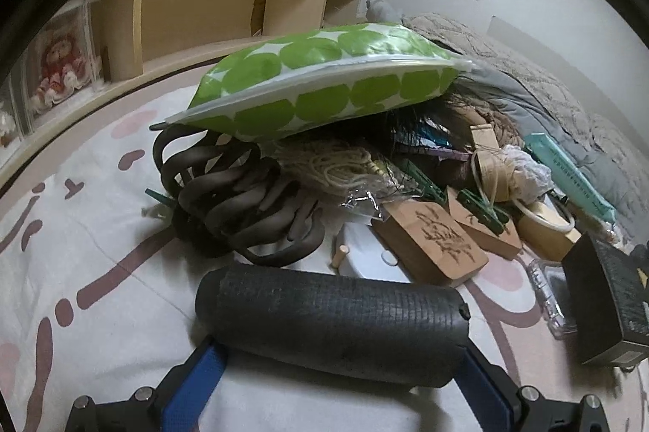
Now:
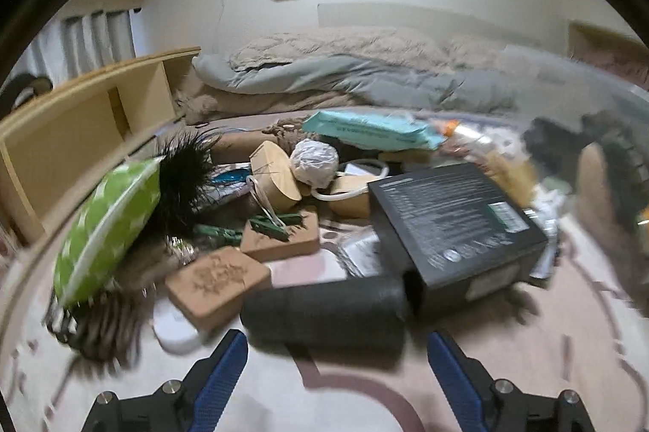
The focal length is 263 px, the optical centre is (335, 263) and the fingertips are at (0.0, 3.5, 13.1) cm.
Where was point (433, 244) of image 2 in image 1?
[625, 311]
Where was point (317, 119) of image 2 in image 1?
[539, 139]
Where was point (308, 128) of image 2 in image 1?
[526, 140]
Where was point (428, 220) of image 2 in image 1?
[621, 290]
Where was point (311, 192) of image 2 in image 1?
[511, 199]
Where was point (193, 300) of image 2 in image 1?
[432, 252]
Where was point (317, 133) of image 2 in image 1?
[532, 151]
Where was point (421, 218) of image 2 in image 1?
[619, 286]
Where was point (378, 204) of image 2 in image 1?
[593, 256]
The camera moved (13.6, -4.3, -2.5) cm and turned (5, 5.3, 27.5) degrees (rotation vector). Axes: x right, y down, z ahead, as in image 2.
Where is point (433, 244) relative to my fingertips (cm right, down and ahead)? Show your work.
In image 1: (625, 311)
Lens distortion: too large to triangulate
Estimated depth ≈ 13.6 cm
Right of the camera ≈ 5.4 cm
Down from the camera ≈ -1.0 cm
From the fingertips = (right, down, depth) - fingertips = (5.4, -1.0, 13.6) - (0.0, 3.5, 13.1) = (5.4, -4.5, 0.5) cm
Between the fingers? no
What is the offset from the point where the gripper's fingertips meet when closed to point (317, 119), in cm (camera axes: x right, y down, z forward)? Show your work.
In image 1: (539, 139)
Lens distortion: too large to triangulate
Estimated depth ≈ 24.2 cm
Right of the camera ≈ -1.8 cm
Down from the camera ≈ -14.9 cm
From the fingertips = (right, down, depth) - fingertips = (-1.8, -14.9, 24.2) - (0.0, 3.5, 13.1) = (-1.8, -18.4, 11.1) cm
Between the fingers? no
